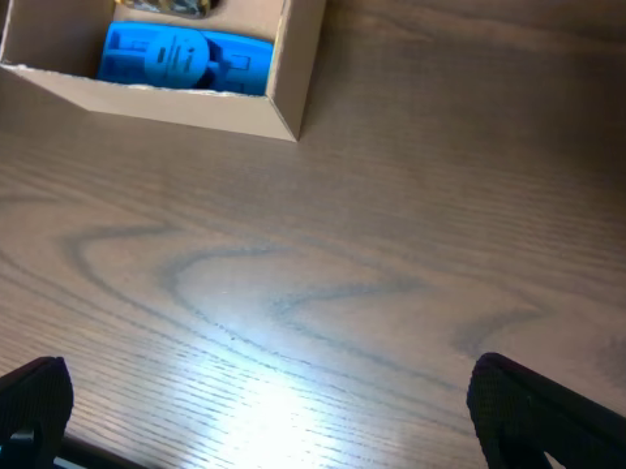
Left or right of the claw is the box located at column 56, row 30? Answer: Left
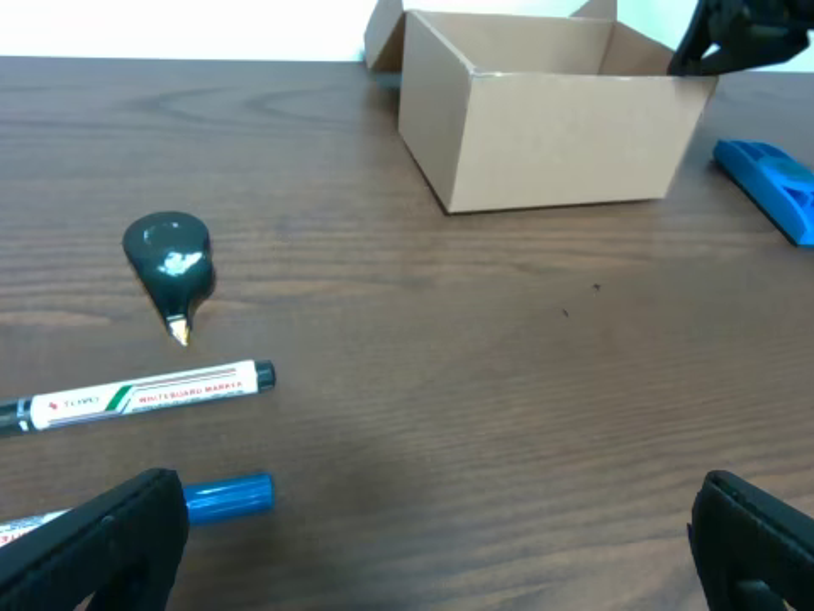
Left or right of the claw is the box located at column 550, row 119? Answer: Right
